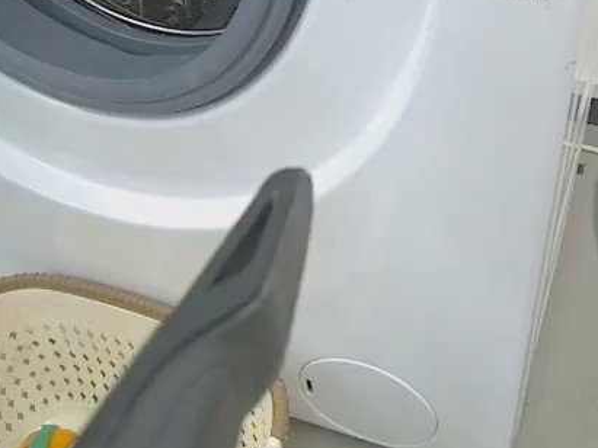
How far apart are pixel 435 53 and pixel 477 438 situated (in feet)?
1.079

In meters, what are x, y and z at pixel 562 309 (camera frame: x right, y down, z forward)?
(0.269, 0.089, 0.713)

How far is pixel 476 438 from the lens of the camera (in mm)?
536

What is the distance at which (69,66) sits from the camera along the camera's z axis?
492 millimetres

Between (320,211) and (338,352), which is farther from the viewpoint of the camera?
(338,352)

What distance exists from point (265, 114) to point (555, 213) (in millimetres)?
179

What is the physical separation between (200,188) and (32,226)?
16.6cm

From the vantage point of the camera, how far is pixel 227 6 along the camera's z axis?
487 mm

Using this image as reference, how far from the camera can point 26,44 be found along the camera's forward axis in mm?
504

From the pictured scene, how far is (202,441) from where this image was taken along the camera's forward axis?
0.245ft

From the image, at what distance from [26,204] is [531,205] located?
0.387 metres

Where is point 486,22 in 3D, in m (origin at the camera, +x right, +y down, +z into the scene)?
(0.082, -0.090, 0.301)

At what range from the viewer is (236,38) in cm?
39.5

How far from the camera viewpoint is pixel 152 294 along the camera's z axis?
0.584 m

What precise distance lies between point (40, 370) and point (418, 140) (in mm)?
440

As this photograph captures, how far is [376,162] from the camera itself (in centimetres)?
38.8

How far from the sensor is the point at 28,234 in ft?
1.985

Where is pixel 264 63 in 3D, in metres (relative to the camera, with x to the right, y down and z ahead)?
(-0.020, -0.092, 0.406)

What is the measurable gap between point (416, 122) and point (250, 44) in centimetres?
10.6
